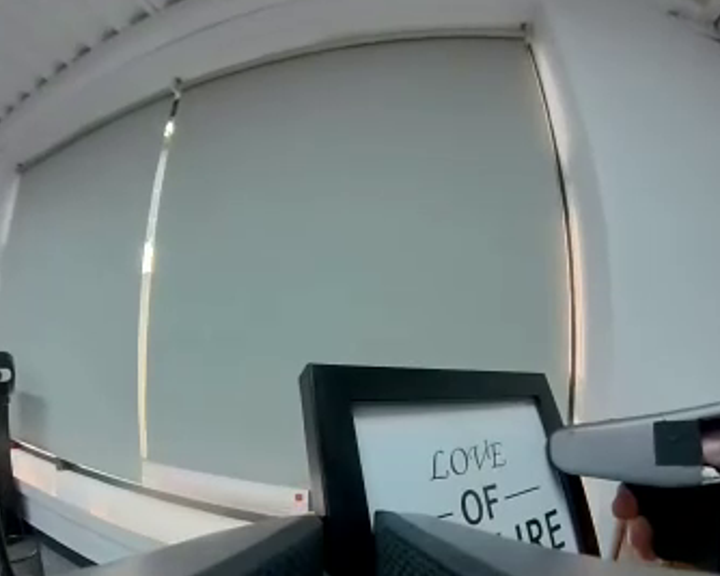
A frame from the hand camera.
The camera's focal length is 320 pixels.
Point [95, 365] appears at a camera distance of 1.59 m.
The camera sees point [108, 490] at a depth of 1.38 m.
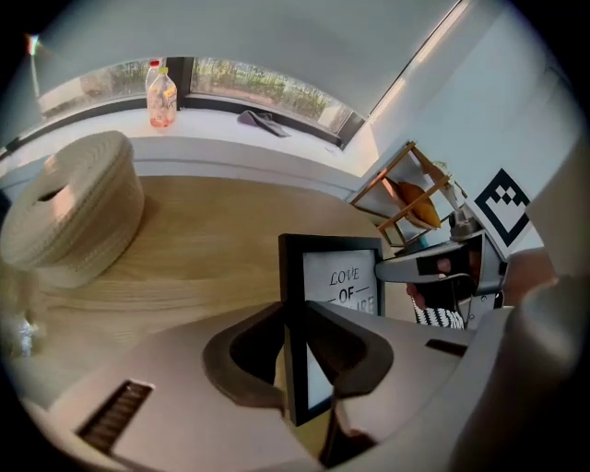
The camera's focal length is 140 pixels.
Point [341, 165] appears at a camera distance of 0.68 m.
The camera sees point [408, 139] at a depth of 0.55 m.
